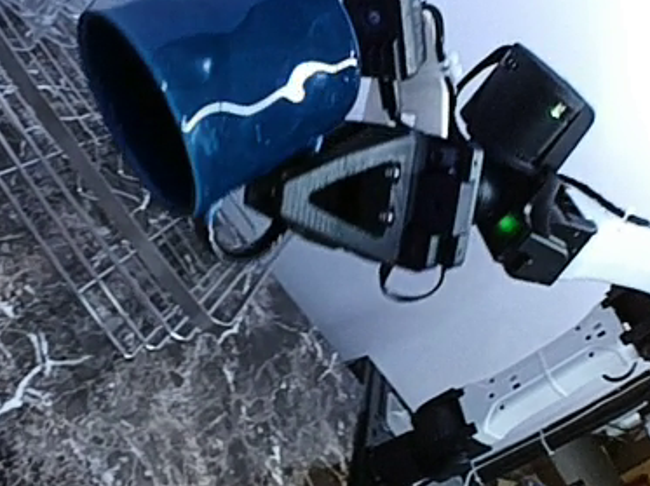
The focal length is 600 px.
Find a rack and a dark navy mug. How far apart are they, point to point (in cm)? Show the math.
Rack: at (2, 115), depth ≈ 50.2 cm
Dark navy mug: at (218, 65), depth ≈ 18.8 cm
Difference across the image ≈ 22.5 cm
Depth difference = 50.2 − 18.8 = 31.4 cm
Distance = √(difference across the image² + depth difference²) = √(22.5² + 31.4²) = 38.6 cm
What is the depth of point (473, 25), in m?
0.693
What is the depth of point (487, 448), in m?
0.588
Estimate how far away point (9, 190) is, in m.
0.460
